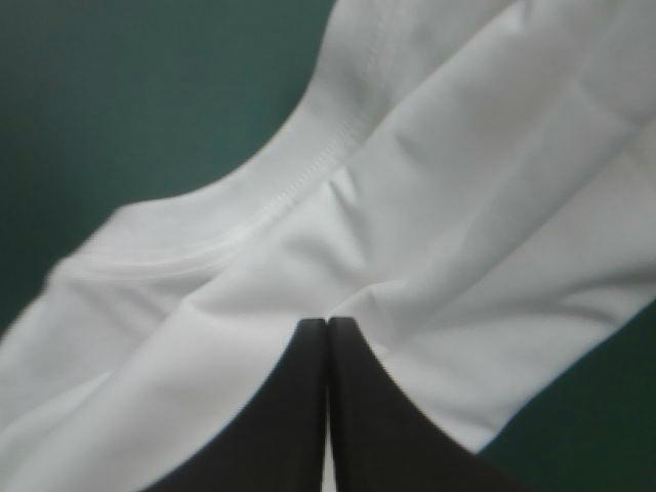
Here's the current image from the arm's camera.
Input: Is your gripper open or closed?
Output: It looks closed.
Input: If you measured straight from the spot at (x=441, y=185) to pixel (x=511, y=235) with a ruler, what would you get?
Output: roughly 3.7 centimeters
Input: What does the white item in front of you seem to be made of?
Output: It seems to be made of soft fabric.
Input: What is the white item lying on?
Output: The white item is lying on a dark green surface.
